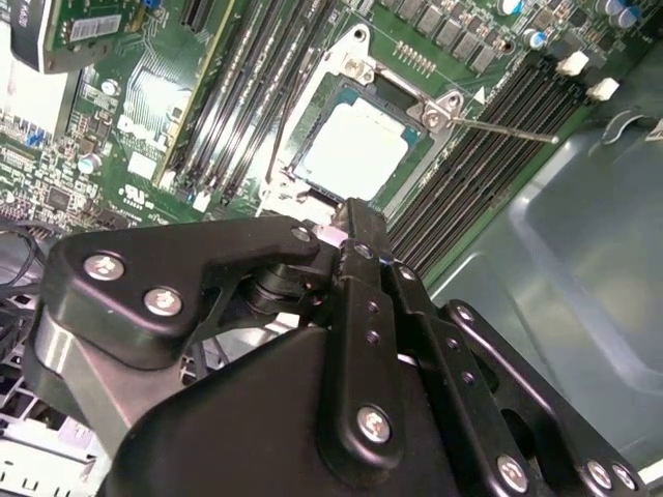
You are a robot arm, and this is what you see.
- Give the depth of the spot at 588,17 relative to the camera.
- About 0.185 metres
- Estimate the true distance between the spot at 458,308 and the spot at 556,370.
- About 0.071 metres
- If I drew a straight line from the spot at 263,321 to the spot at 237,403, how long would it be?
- About 0.048 metres
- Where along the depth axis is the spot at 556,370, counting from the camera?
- About 0.162 metres
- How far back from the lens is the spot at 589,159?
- About 0.202 metres
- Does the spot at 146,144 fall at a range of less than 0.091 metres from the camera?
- No
